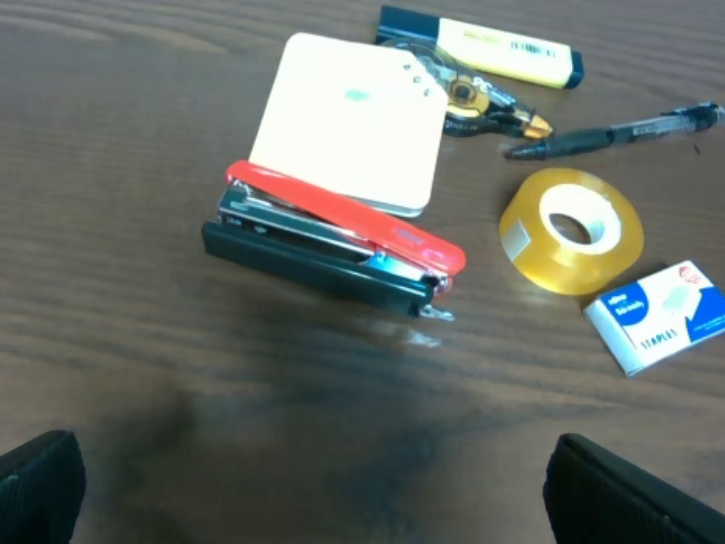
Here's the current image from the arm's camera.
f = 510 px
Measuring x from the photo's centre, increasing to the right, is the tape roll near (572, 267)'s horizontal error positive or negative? Positive.
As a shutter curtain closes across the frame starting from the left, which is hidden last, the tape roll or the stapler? The tape roll.
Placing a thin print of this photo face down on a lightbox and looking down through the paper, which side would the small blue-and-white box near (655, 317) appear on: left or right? Left.
